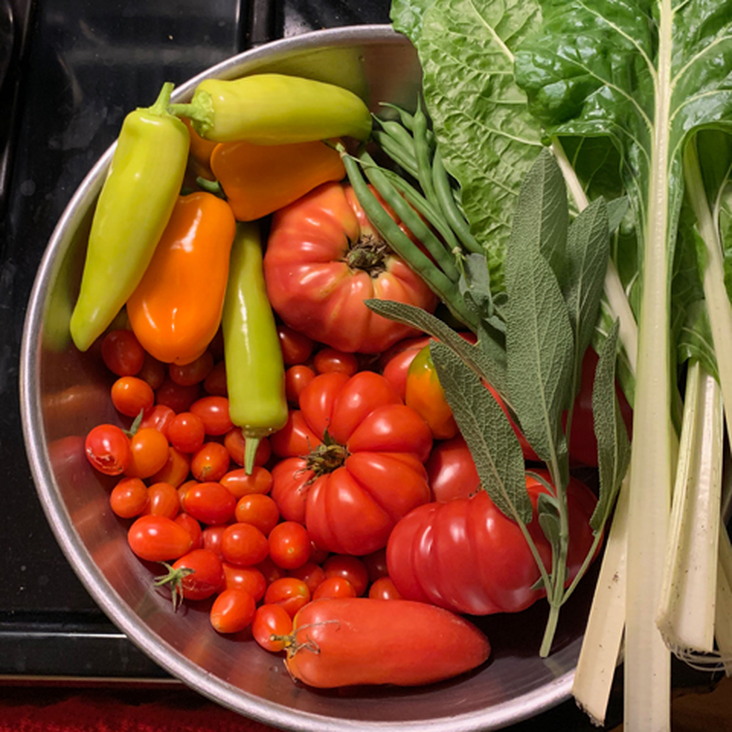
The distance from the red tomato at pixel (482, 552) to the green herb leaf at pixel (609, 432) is 8.8 cm.
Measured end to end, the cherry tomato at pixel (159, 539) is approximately 3.2 cm.
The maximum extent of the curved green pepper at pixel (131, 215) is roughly 14.0 cm.
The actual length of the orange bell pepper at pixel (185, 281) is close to 9.1 cm.
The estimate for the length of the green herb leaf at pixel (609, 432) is 9.1 cm.
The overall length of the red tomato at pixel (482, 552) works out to 9.9 cm.
